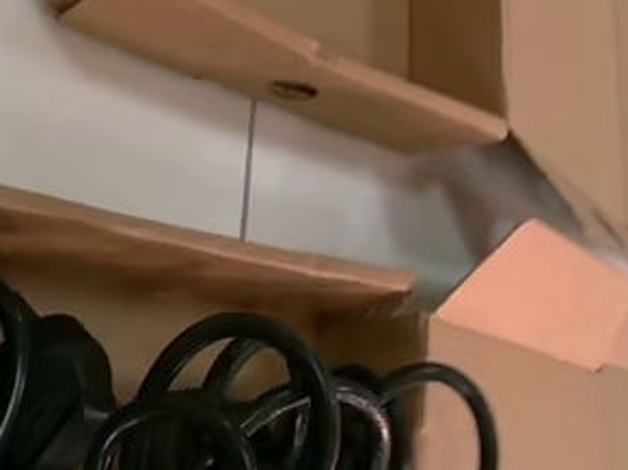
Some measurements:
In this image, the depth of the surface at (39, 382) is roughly 21.2 cm.
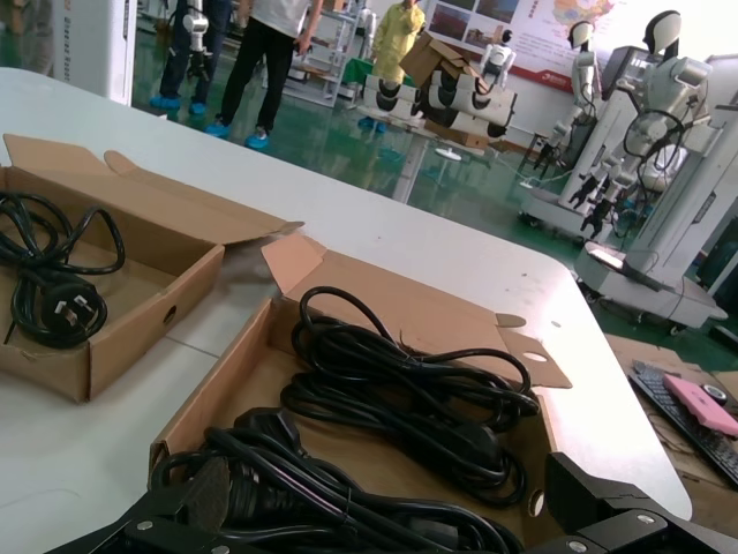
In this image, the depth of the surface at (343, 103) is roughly 454.2 cm.
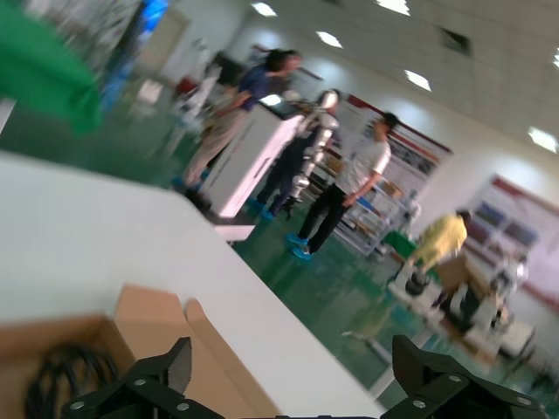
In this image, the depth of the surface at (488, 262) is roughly 436.0 cm.
